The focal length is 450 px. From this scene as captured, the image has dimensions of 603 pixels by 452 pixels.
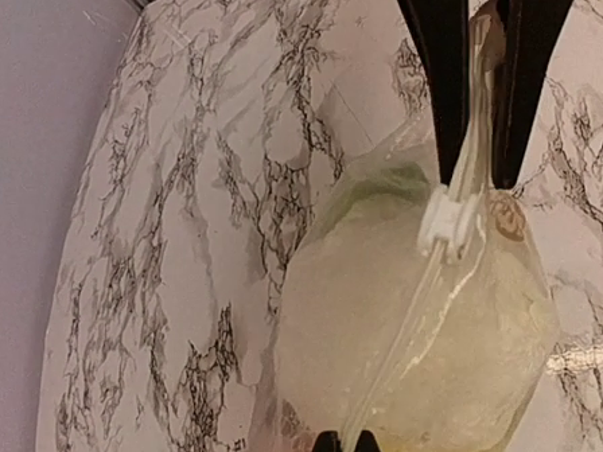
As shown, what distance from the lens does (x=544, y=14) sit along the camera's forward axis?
8.5cm

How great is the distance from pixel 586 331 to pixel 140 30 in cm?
78.1

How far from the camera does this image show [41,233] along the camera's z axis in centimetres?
57.7

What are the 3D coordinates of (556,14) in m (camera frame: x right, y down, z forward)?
(0.057, -0.048, 0.084)

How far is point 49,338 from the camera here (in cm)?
53.8

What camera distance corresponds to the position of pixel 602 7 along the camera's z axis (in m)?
0.32

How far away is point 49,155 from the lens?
60.2 centimetres

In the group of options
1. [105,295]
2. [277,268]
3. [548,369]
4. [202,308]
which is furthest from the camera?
[105,295]

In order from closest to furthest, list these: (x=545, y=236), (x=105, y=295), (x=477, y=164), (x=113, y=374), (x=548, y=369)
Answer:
(x=477, y=164), (x=548, y=369), (x=545, y=236), (x=113, y=374), (x=105, y=295)

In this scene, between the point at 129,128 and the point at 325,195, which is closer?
the point at 325,195

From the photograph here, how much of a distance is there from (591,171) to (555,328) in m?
0.12

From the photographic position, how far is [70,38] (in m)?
0.64

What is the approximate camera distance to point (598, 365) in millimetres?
242

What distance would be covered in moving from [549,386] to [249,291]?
257 millimetres

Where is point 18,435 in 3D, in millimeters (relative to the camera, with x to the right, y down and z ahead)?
(-384, 278, 486)

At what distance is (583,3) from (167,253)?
0.49m

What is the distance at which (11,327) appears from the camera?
1.694 feet

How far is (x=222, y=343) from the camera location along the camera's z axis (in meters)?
0.40

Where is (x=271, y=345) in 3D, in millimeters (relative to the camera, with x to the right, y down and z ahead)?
(-26, 99, 370)

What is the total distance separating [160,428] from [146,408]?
0.03 m

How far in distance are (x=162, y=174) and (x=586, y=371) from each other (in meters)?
0.47

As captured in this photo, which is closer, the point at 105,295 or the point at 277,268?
the point at 277,268
